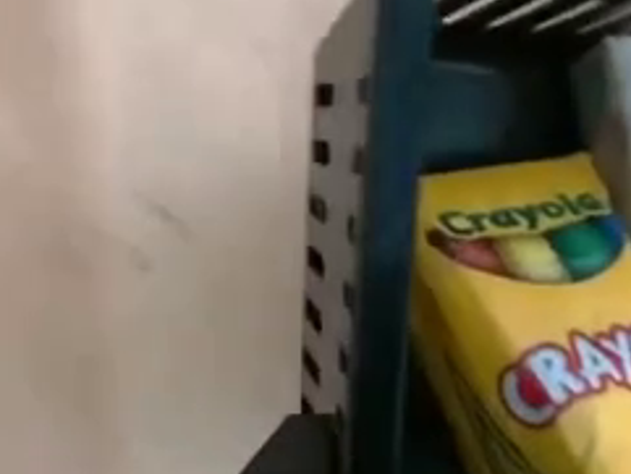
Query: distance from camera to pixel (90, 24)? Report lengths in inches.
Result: 6.2 in, roughly.
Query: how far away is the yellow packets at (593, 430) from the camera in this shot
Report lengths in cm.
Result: It's about 11.5 cm away.
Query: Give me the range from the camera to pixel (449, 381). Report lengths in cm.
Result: Estimated at 12.4 cm.
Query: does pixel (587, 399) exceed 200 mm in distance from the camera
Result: No.
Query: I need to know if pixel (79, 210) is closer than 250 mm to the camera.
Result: Yes.
